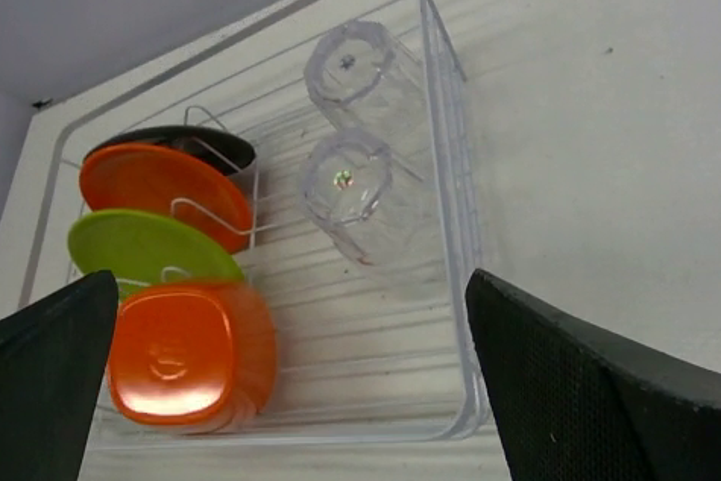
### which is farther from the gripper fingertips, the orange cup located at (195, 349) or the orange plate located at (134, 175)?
The orange plate.

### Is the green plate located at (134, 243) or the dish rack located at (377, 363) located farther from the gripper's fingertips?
The green plate.

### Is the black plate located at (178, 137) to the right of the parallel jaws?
No.

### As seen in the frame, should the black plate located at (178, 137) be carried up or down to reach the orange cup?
Down.

